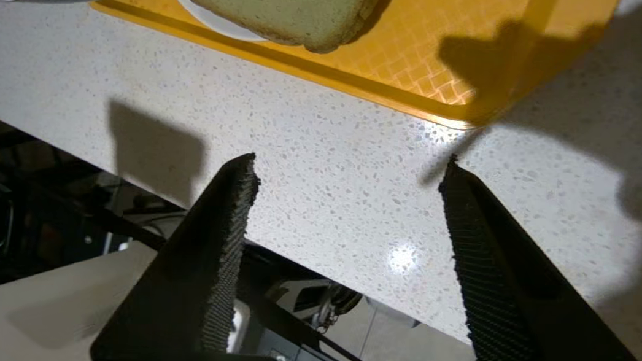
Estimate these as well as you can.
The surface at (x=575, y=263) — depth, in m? Depth: 0.258 m.
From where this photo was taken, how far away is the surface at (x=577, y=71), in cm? Roughly 22.6 cm.
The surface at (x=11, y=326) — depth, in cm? About 30.7 cm from the camera.
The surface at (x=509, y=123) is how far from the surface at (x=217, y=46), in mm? The distance is about 219 mm.
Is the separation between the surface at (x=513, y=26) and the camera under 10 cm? No
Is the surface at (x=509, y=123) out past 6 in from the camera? Yes
